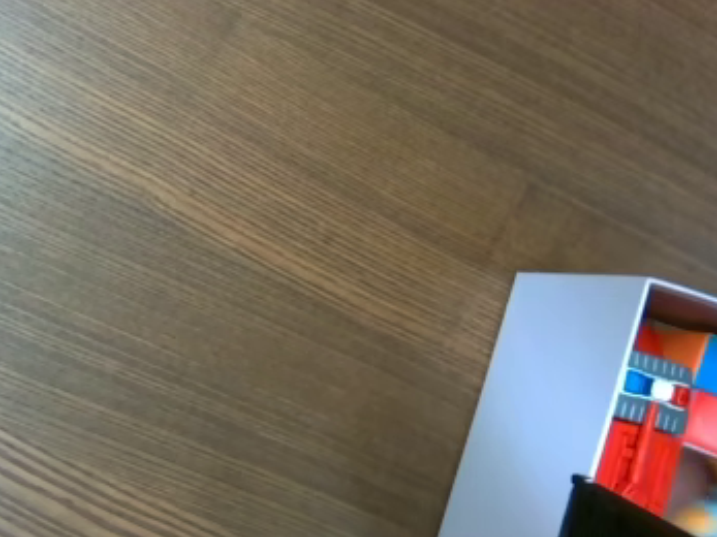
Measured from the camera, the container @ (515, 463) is 300 mm away.
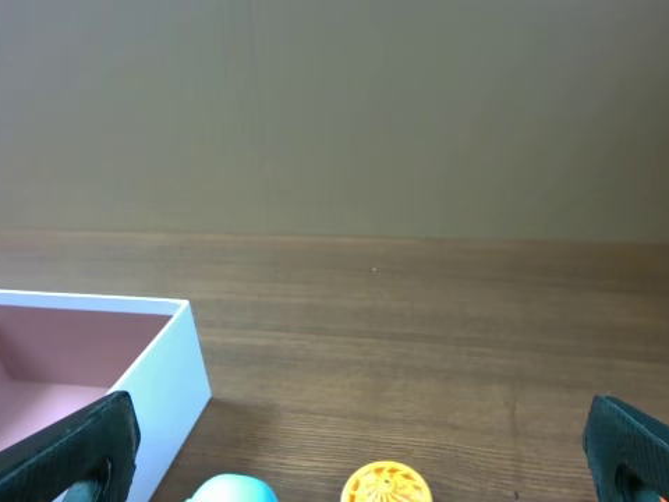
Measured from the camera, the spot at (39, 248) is 667 mm away.
